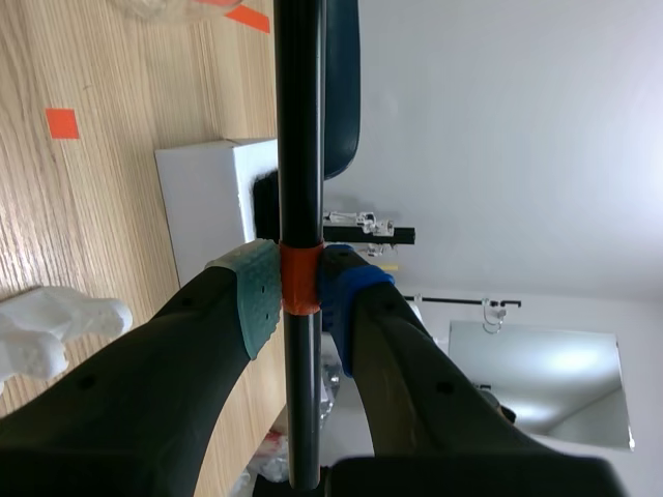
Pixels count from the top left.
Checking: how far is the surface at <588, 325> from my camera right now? About 2.322 m
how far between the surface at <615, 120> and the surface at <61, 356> About 1.693 m
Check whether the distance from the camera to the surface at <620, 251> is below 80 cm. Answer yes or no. No
